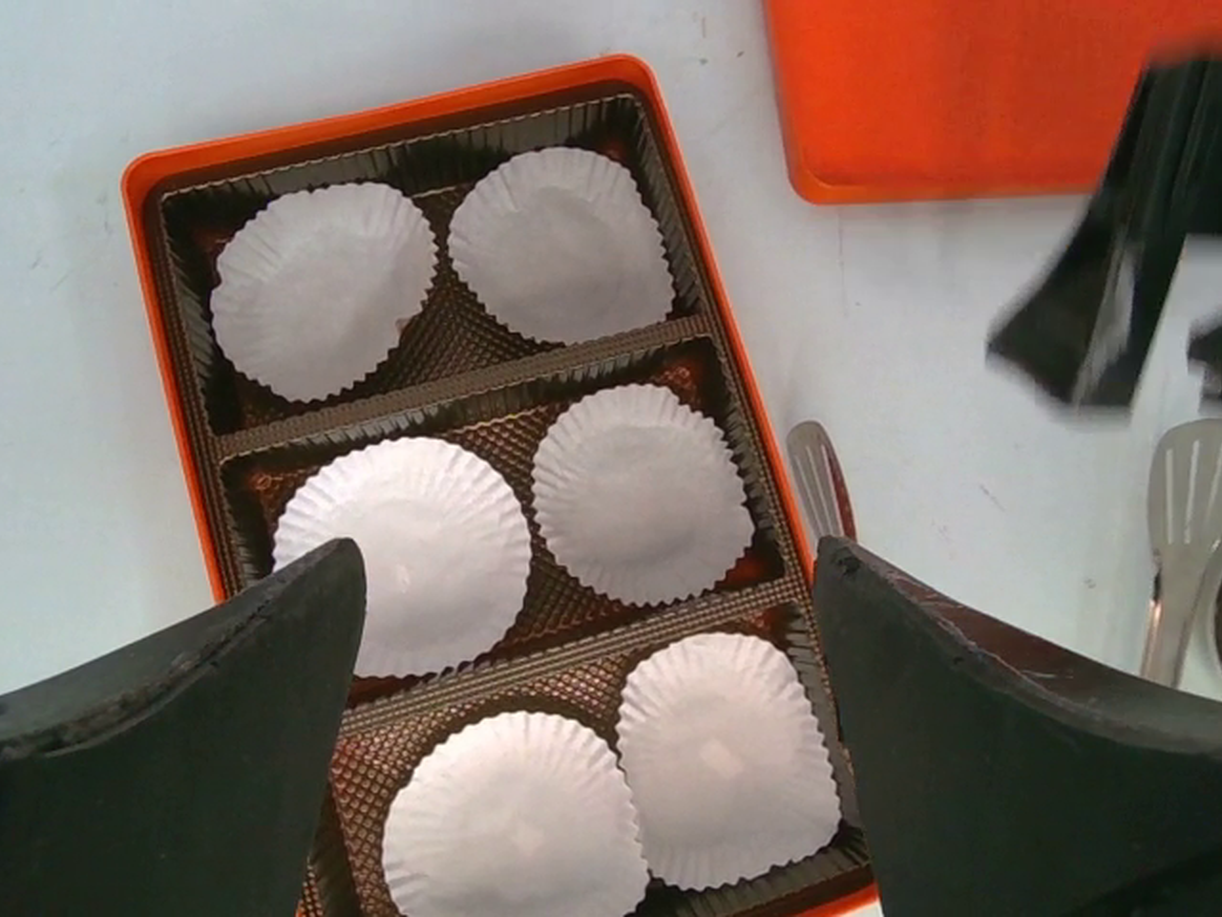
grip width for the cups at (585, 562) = 8.2 cm
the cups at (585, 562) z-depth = 31.6 cm
